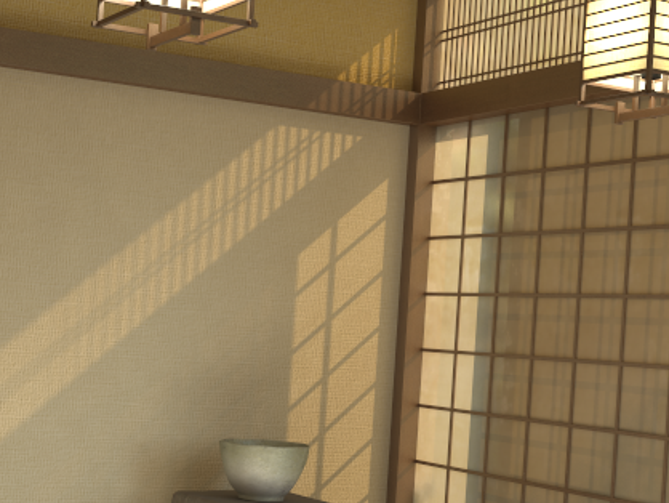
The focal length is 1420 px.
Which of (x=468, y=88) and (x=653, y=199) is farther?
(x=468, y=88)

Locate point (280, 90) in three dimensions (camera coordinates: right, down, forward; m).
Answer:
(-0.23, -0.68, 6.05)

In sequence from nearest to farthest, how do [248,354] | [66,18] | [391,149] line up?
1. [66,18]
2. [248,354]
3. [391,149]

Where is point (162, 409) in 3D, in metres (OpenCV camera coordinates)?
(-0.71, 0.65, 5.81)

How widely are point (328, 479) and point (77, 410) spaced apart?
4.02 feet

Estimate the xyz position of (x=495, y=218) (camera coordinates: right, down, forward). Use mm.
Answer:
(669, -134, 6027)

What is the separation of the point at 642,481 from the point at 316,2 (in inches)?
97.8

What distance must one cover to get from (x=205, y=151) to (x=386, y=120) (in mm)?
887

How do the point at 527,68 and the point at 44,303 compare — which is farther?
the point at 527,68

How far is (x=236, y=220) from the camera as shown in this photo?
6.01 meters

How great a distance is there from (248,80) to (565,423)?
6.27 ft

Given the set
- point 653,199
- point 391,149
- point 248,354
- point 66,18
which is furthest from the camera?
point 391,149

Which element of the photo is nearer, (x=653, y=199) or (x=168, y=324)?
(x=653, y=199)

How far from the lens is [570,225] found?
5.62 meters

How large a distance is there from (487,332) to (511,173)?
0.67 meters

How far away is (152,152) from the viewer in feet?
19.1

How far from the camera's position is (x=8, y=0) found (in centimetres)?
551

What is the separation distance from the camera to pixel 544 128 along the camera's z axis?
19.0ft

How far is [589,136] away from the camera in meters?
5.57

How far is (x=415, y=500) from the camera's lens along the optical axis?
20.8 feet

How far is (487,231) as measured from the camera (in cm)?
607

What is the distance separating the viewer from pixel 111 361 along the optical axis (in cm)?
570

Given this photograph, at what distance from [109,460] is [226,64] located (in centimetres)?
170
